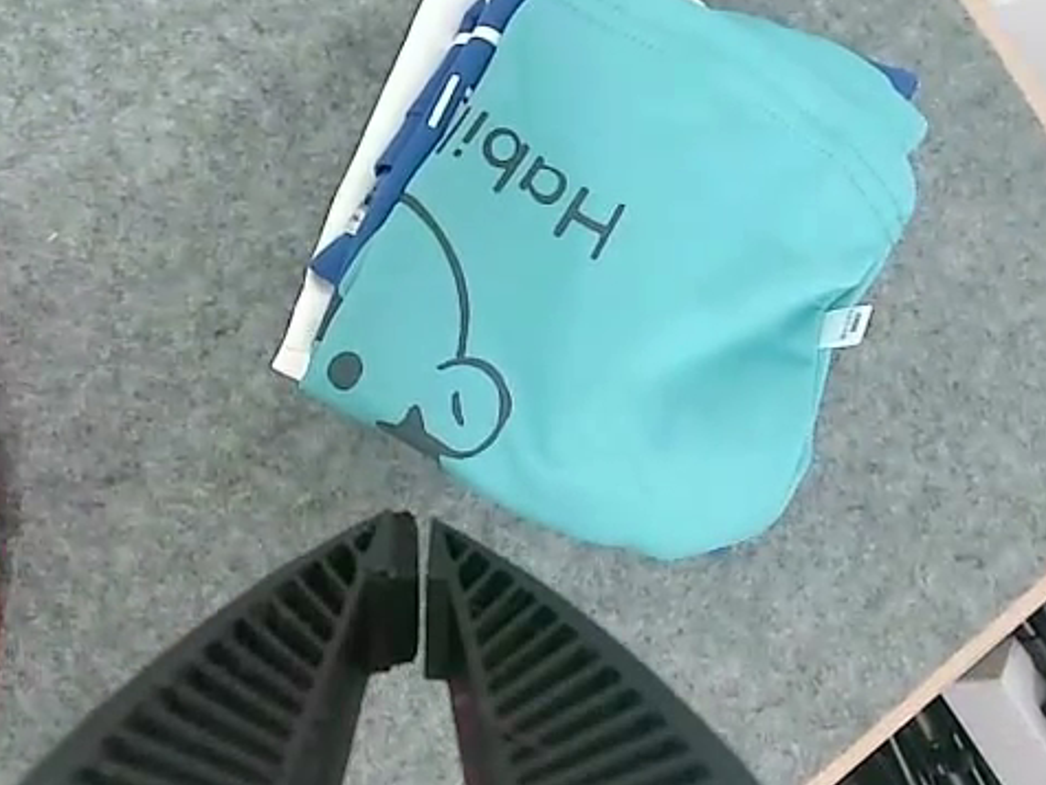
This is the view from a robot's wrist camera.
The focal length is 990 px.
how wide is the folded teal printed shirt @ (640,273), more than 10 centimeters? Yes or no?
Yes.
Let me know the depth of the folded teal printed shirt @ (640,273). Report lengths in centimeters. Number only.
29.1
